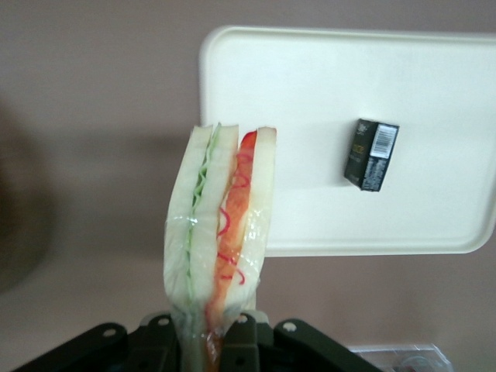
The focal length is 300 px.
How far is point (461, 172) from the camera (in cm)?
38.2
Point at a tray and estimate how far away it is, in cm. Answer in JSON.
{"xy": [305, 83], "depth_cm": 33.8}
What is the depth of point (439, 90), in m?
0.349
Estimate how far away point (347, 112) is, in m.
0.350
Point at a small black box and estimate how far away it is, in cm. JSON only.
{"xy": [374, 139], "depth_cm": 30.7}
